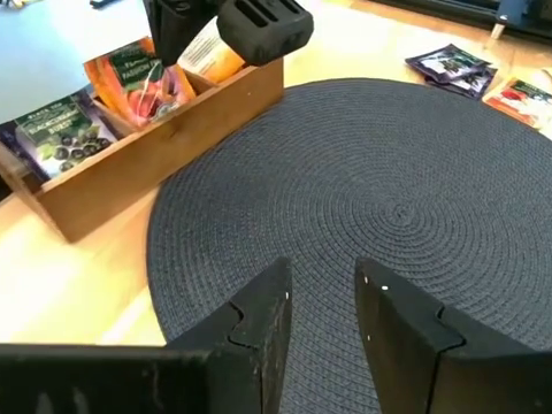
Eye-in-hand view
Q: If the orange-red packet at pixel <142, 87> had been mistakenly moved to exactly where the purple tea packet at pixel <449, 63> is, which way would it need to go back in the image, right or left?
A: Left
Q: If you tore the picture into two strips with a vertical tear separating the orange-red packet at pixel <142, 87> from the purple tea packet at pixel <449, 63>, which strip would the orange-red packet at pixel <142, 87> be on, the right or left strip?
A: Left
